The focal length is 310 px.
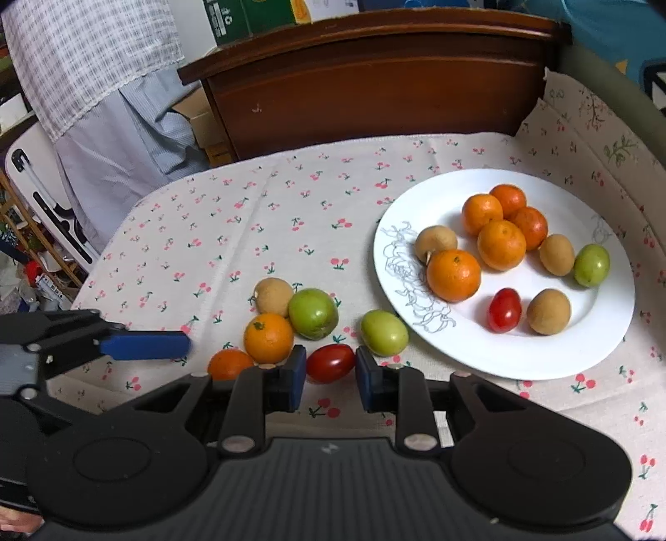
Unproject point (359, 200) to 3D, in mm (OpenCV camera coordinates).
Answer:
(29, -75, 282)

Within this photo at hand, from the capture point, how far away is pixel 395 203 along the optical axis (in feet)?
0.811

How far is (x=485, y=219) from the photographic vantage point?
0.644 feet

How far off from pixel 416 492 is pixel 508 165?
340 mm

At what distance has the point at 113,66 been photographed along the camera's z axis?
37.8cm

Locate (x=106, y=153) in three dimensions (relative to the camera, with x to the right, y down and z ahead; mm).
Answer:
(-459, -264, 478)

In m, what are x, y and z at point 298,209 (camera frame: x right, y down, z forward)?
(-0.030, -0.069, 0.293)

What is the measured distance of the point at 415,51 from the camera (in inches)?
10.51

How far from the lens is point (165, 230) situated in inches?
13.21

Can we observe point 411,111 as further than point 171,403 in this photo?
Yes

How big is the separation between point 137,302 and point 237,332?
0.436 ft

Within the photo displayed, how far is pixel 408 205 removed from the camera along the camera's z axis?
0.801 feet

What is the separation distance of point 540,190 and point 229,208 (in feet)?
1.052

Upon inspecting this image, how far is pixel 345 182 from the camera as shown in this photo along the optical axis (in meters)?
0.307

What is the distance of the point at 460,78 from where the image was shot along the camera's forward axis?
0.279 m

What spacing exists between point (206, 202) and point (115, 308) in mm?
168

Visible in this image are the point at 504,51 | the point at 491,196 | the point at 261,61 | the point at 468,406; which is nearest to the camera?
the point at 468,406

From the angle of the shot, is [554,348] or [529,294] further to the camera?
[529,294]

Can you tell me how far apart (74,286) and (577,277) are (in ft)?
3.825

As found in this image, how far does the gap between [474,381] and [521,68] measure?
367mm

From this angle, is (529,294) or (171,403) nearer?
(171,403)

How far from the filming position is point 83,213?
56.4 cm

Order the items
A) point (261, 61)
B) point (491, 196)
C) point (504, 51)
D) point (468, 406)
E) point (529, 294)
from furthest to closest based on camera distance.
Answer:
point (261, 61) → point (504, 51) → point (491, 196) → point (529, 294) → point (468, 406)
